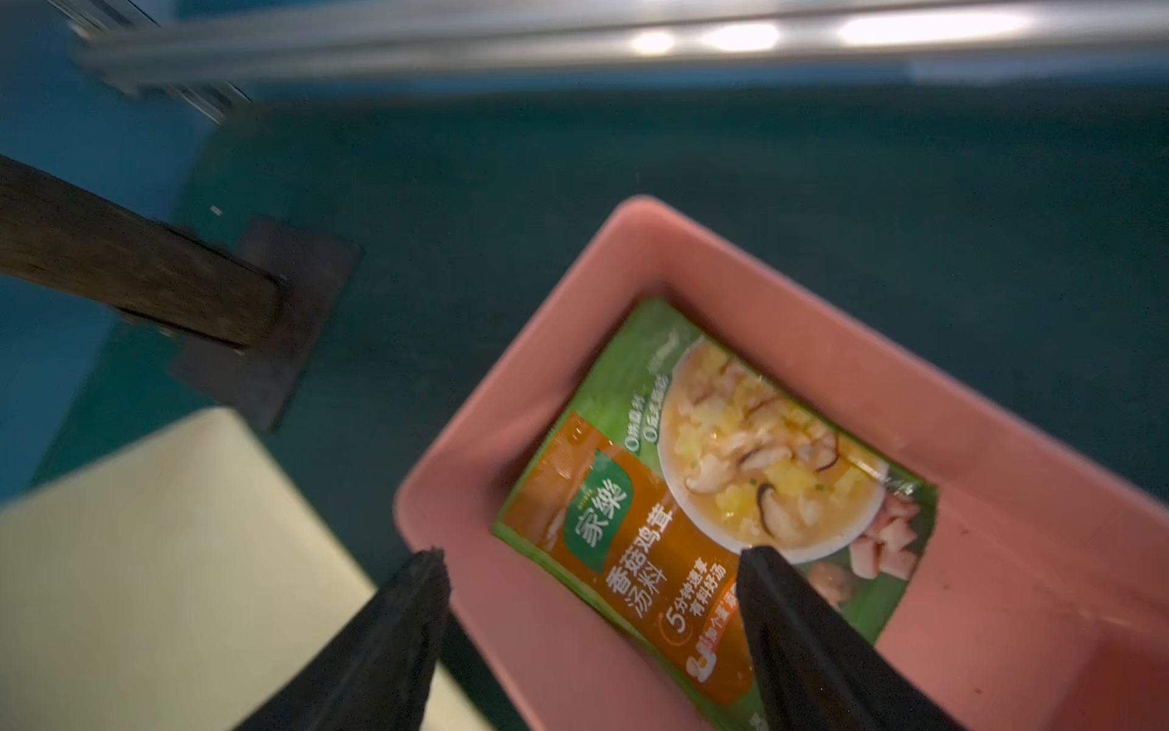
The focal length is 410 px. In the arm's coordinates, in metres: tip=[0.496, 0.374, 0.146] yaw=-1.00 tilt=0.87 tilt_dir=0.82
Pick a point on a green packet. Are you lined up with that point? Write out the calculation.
Green packet: pixel (684, 465)
Spot straight below the gripper: (657, 561)
Offset right in the image ≈ 0.015 m
Offset up in the image ≈ 0.038 m
Image right, in the arm's axes = (cos(yaw), sin(yaw)) = (cos(-1.00), sin(-1.00)) = (0.540, -0.841)
Image up, in the arm's axes = (-sin(yaw), cos(yaw)) = (0.841, 0.540)
Move = offset right * image right + offset up * image up = 0.015 * (0.540, -0.841) + 0.038 * (0.841, 0.540) = (0.040, 0.008) m
Goal = tip + move = (0.496, 0.374) + (0.040, 0.008) = (0.536, 0.382) m
Length of the move = sqrt(0.040^2 + 0.008^2) = 0.041 m
Lined up (within 0.02 m)? 0.041 >= 0.02, so no
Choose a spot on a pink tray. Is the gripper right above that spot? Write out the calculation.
Pink tray: pixel (1029, 628)
Spot straight below the gripper: (657, 561)
Offset right in the image ≈ 0.140 m
Offset up in the image ≈ -0.020 m
Image right, in the arm's axes = (cos(yaw), sin(yaw)) = (cos(-1.00), sin(-1.00)) = (0.540, -0.841)
Image up, in the arm's axes = (-sin(yaw), cos(yaw)) = (0.841, 0.540)
Move = offset right * image right + offset up * image up = 0.140 * (0.540, -0.841) + (-0.020) * (0.841, 0.540) = (0.059, -0.129) m
Goal = tip + move = (0.496, 0.374) + (0.059, -0.129) = (0.555, 0.245) m
Length of the move = sqrt(0.059^2 + (-0.129)^2) = 0.142 m
Lined up (within 0.02 m)? 0.142 >= 0.02, so no
